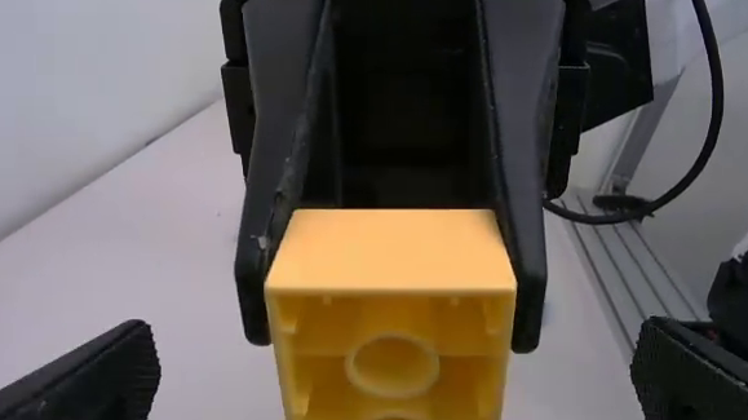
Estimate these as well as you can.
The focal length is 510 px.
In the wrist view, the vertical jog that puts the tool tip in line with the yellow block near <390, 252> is 0.033 m up.
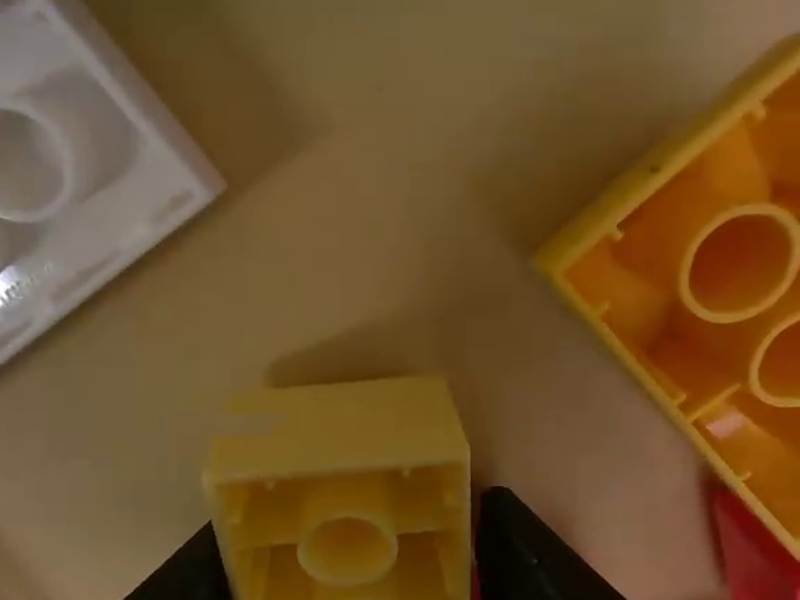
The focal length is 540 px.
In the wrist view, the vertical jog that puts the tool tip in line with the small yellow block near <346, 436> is 0.029 m up.
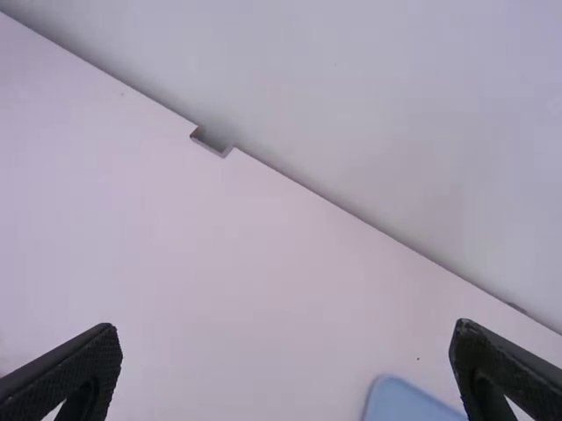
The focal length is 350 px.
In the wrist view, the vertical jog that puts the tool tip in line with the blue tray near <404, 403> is 0.322 m down.
